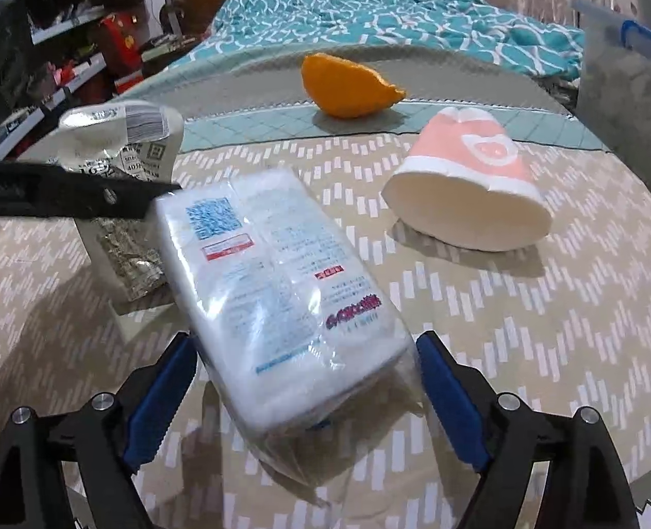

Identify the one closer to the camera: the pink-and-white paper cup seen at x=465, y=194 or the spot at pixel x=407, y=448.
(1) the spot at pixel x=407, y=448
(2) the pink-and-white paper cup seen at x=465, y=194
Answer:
(1)
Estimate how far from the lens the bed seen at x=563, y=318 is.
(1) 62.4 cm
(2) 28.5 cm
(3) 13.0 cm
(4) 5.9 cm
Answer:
(3)
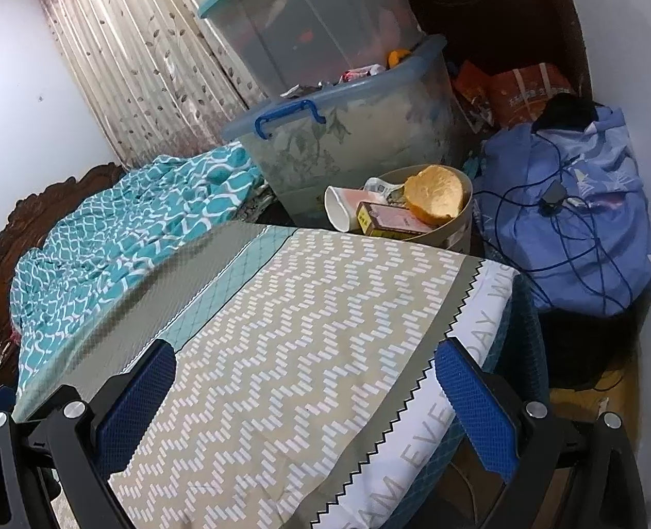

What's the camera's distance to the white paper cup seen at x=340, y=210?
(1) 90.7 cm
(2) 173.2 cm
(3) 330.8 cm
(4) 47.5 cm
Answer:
(4)
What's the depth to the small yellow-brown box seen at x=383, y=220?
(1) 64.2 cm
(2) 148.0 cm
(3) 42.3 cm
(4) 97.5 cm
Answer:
(3)
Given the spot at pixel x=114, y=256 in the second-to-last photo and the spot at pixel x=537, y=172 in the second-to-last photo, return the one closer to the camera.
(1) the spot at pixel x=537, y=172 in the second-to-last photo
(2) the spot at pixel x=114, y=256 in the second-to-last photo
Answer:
(2)
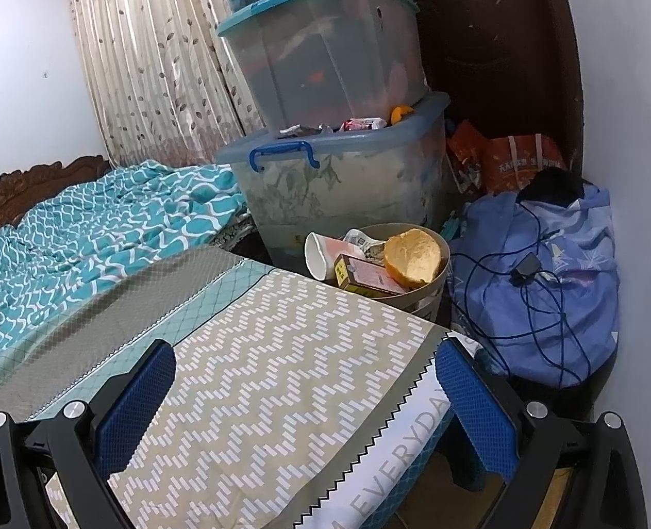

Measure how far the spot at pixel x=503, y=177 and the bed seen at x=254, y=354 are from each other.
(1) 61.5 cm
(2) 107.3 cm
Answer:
(2)
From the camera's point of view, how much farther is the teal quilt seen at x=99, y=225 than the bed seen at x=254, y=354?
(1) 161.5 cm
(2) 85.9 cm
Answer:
(2)
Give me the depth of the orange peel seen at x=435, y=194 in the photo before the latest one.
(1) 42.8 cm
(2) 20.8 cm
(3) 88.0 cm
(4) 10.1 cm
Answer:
(1)
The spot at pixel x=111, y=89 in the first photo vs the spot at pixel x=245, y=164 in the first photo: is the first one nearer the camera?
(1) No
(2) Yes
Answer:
(1)
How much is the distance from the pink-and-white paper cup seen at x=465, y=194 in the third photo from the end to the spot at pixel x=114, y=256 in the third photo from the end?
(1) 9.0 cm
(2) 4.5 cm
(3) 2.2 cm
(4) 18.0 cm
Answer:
(4)
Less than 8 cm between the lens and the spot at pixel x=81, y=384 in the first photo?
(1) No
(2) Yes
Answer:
(1)
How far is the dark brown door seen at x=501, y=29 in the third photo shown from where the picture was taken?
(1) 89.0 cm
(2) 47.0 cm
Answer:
(1)
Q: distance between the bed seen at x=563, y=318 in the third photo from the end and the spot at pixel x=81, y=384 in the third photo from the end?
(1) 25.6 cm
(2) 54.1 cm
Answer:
(1)
